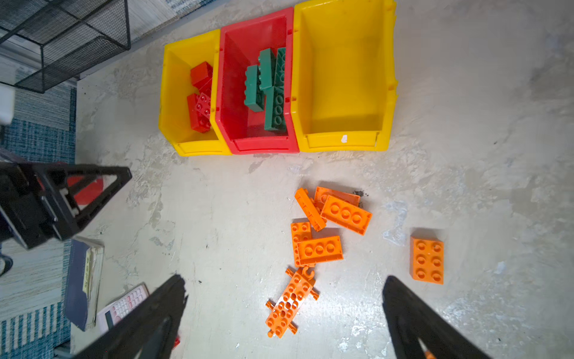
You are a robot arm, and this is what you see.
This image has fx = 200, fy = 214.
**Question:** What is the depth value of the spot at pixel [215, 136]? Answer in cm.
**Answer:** 39.9 cm

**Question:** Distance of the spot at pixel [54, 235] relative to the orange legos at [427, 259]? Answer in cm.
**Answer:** 40.2 cm

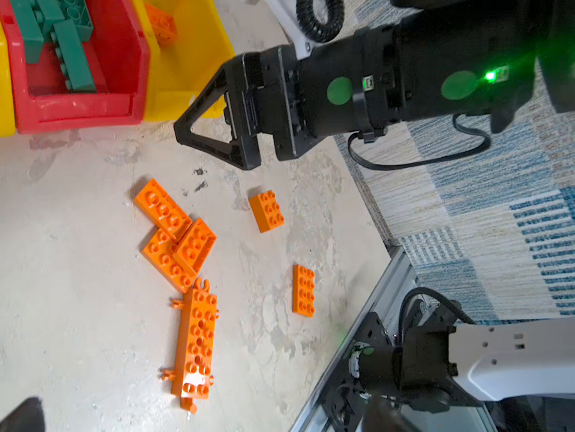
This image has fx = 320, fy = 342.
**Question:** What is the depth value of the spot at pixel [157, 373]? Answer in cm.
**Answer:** 28.7 cm

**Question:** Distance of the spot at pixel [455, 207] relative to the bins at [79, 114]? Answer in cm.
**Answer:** 65.6 cm

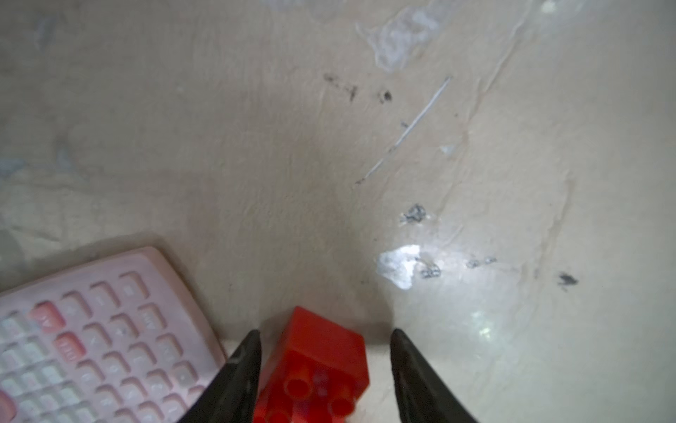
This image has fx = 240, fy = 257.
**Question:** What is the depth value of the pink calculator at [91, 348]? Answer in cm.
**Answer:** 8.9 cm

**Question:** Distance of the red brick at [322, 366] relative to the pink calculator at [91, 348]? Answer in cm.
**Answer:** 8.8 cm

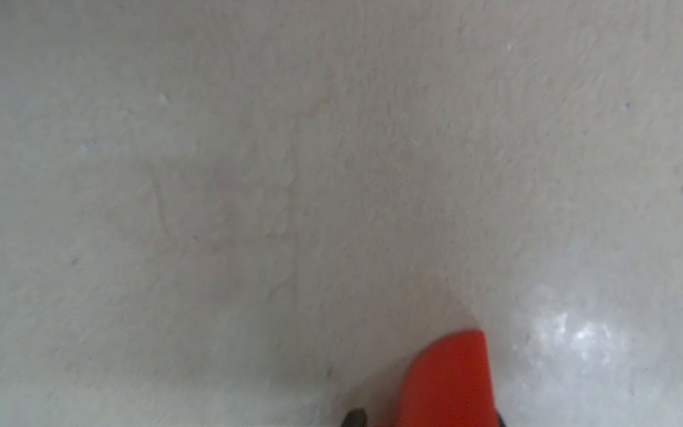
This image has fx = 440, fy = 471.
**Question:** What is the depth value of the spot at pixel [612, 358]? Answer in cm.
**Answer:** 9.1 cm

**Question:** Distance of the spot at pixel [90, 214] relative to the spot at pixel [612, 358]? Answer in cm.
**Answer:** 11.5 cm

